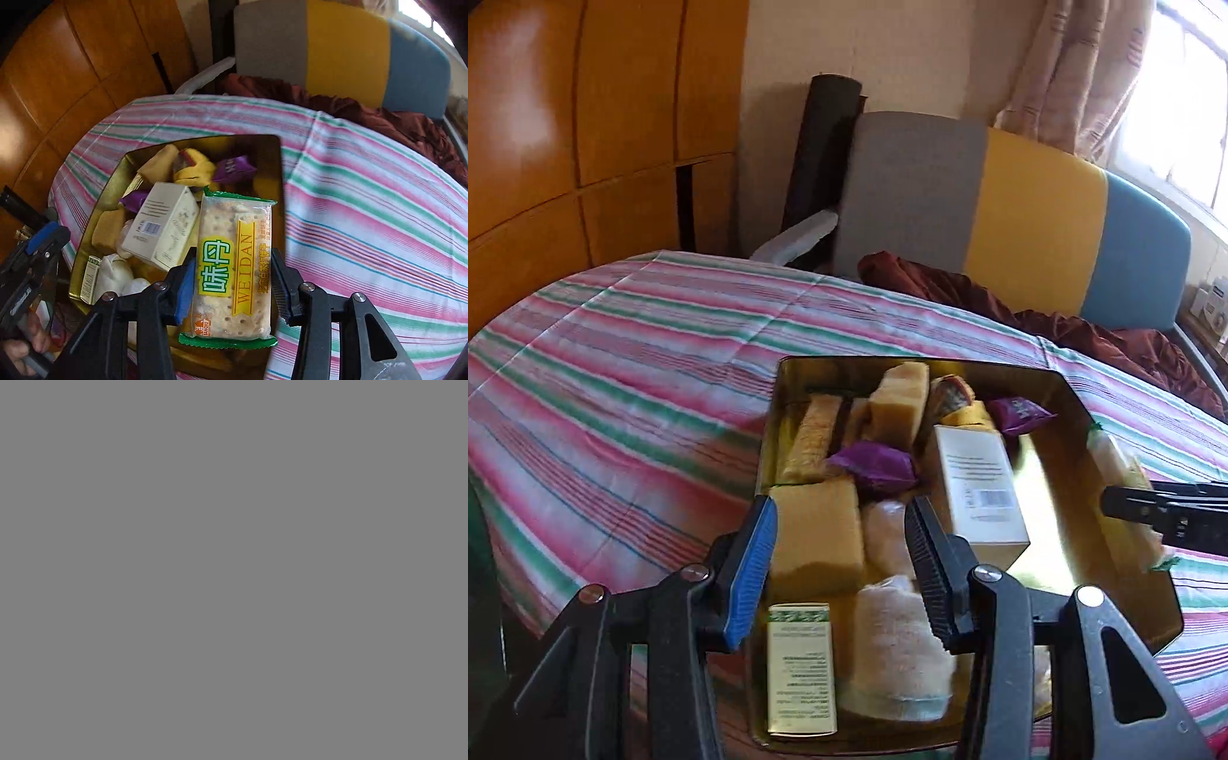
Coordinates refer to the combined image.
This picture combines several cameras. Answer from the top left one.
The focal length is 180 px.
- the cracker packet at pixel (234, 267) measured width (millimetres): 46
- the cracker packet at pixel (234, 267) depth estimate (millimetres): 104
